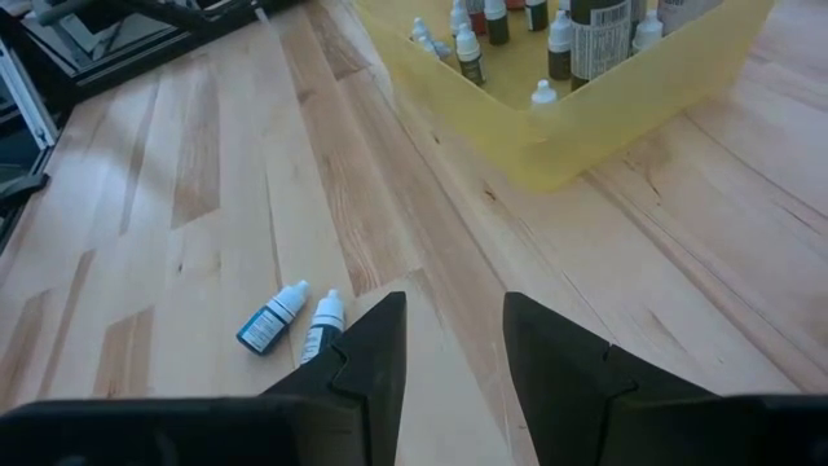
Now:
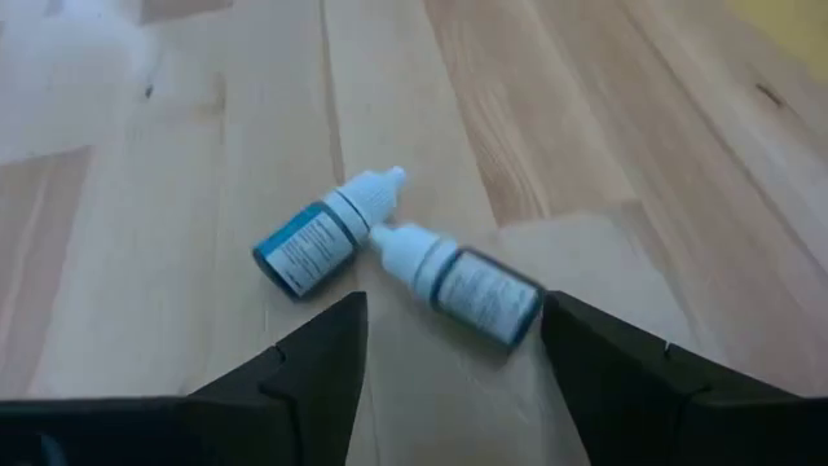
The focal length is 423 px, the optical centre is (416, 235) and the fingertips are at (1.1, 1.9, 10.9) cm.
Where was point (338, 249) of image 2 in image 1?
[275, 326]
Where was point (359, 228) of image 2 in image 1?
[285, 314]
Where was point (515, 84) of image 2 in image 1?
[367, 218]
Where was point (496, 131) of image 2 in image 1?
[356, 247]
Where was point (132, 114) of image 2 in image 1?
[172, 283]
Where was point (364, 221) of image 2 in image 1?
[287, 311]
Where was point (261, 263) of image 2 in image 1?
[240, 340]
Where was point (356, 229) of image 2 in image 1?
[283, 315]
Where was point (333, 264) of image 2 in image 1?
[274, 334]
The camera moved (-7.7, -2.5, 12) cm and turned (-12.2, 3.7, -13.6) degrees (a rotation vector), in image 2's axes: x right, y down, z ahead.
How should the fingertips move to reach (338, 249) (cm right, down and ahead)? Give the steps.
Same point in image 1: (275, 326)
Lens distortion: small
Without the rotation = (275, 326) rotated by (12.2, -3.7, 13.6) degrees = (239, 197)
Parallax in x = 239 - 338 = -99 px
Pixels from centre = 239 - 416 = -177 px
Depth = (focal length * move right - pixels from centre * move ahead) / parallax = (423 * (-7.7) - (-177) * 12) / (-99) = (-3257.1 - (-2124)) / (-99) = -1133.1 / (-99) = 11.4 cm
Right of the camera = (x - centre x) * depth / focal length = (338 - 416) * 11.4 / 423 = -2.1 cm
Down from the camera = (y - centre y) * depth / focal length = (249 - 235) * 11.4 / 423 = 0.4 cm
From the fingertips = (right, down, depth) - fingertips = (-2.1, 0.4, 11.4) - (1.1, 1.9, 10.9) = (-3.2, -1.5, 0.5) cm
Between the fingers? maybe
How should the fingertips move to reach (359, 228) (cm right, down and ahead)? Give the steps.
Same point in image 1: (285, 314)
Lens distortion: small
Without the rotation = (285, 314) rotated by (12.2, -3.7, 13.6) degrees = (251, 188)
Parallax in x = 251 - 359 = -108 px
Pixels from centre = 251 - 416 = -165 px
Depth = (focal length * move right - pixels from centre * move ahead) / parallax = (423 * (-7.7) - (-165) * 12) / (-108) = (-3257.1 - (-1980)) / (-108) = -1277.1 / (-108) = 11.8 cm
Right of the camera = (x - centre x) * depth / focal length = (359 - 416) * 11.8 / 423 = -1.6 cm
Down from the camera = (y - centre y) * depth / focal length = (228 - 235) * 11.8 / 423 = -0.2 cm
From the fingertips = (right, down, depth) - fingertips = (-1.6, -0.2, 11.8) - (1.1, 1.9, 10.9) = (-2.7, -2.1, 0.9) cm
Between the fingers? no
